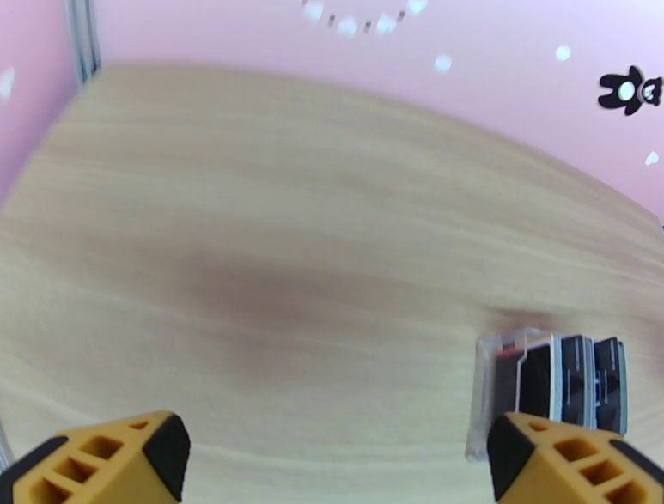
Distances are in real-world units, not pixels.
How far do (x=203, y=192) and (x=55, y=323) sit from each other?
0.17 m

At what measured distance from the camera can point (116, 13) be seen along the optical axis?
329 millimetres

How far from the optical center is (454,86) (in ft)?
1.38

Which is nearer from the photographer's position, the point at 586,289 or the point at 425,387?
the point at 425,387

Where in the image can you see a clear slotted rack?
(483, 397)

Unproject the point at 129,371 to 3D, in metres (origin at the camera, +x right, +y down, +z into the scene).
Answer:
(-0.143, 0.083, 0.214)

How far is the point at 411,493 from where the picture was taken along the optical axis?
0.21 meters

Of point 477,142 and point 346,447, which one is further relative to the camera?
point 477,142

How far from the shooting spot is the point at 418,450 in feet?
0.75

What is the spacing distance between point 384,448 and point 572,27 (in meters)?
0.51

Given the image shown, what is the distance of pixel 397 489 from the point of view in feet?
0.69

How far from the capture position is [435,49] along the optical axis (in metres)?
0.38

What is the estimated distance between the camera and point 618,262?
39.8 centimetres

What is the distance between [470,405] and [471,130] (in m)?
0.35

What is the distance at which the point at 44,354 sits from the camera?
0.649 feet

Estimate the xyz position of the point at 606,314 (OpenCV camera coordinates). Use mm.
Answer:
(341, 75, 342)

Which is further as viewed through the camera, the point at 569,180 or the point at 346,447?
the point at 569,180

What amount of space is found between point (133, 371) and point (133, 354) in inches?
0.50
